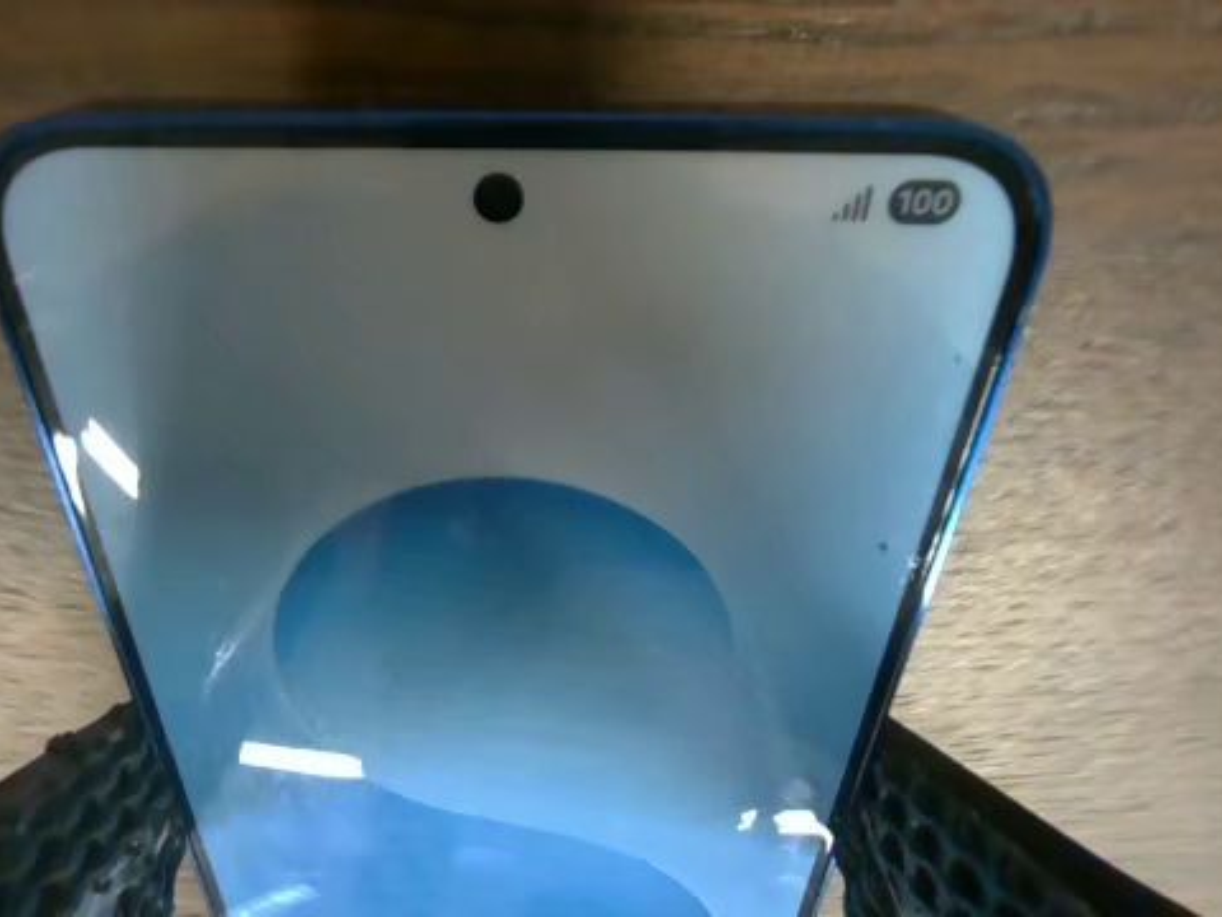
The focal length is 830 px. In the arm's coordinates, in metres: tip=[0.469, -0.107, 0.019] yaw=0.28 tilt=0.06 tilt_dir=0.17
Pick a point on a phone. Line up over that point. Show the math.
Phone: pixel (515, 385)
Going straight down, the gripper lands at: (517, 753)
Error right in the picture ≈ -0.001 m
Error up in the picture ≈ 0.049 m
Picture right, in the arm's axes = (cos(yaw), sin(yaw)) = (cos(0.28), sin(0.28)) = (0.961, 0.276)
Picture up, in the arm's axes = (-sin(yaw), cos(yaw)) = (-0.276, 0.961)
Move = error right × picture right + error up × picture up = -0.001 × (0.961, 0.276) + 0.049 × (-0.276, 0.961) = (-0.014, 0.047) m
Goal = tip + move = (0.469, -0.107) + (-0.014, 0.047) = (0.455, -0.060) m
Distance to move = √((-0.014)² + 0.047²) = 0.049 m
Lined up already (within 0.02 m)? 0.049 ≥ 0.02, so no
